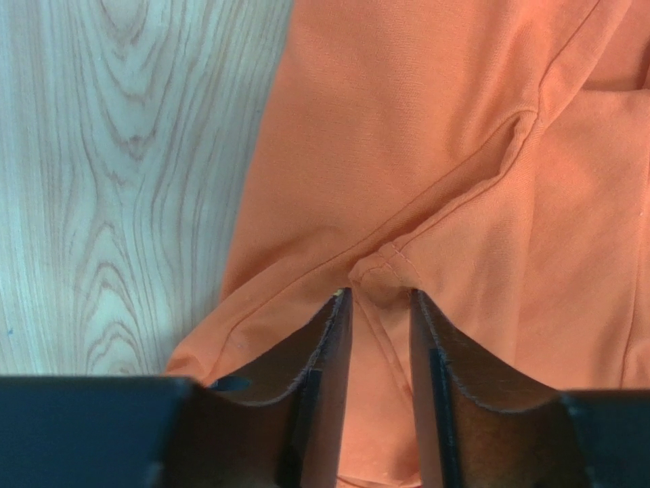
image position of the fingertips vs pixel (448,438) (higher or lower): Higher.
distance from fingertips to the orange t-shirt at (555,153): 7.7 centimetres.
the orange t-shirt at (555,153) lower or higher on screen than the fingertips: Higher.
